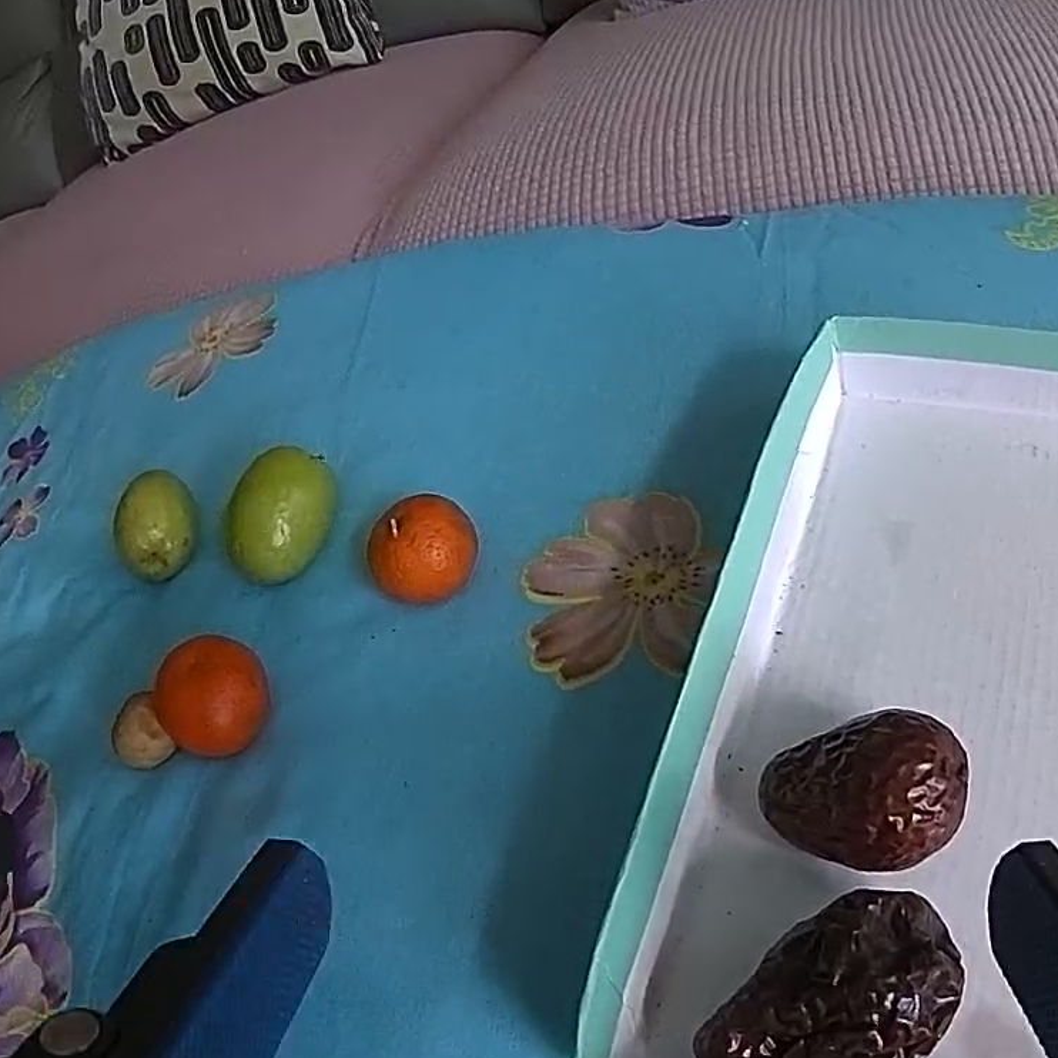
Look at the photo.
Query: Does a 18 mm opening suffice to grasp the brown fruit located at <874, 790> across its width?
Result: No
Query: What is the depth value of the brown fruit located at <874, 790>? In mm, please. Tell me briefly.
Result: That's 168 mm.
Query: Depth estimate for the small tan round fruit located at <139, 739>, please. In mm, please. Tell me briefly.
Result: Maybe 248 mm.
